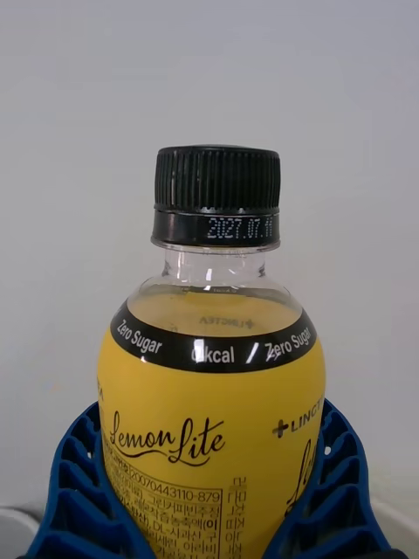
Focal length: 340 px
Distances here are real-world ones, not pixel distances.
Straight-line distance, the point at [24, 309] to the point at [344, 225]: 0.219 m.
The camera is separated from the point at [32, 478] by 0.265 m.
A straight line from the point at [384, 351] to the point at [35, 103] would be 0.274 m long.
